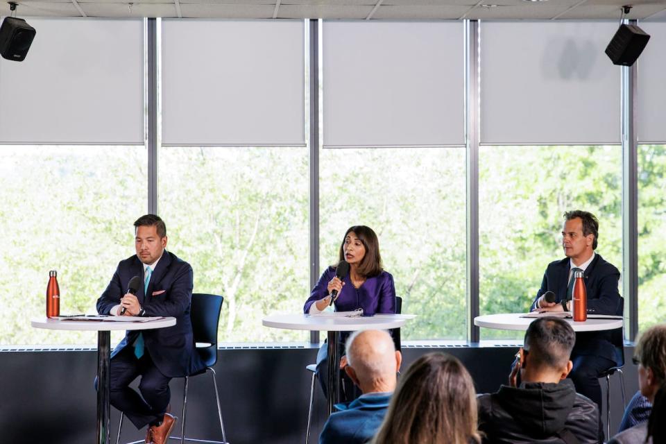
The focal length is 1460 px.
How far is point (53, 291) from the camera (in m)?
8.000
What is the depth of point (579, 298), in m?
7.696
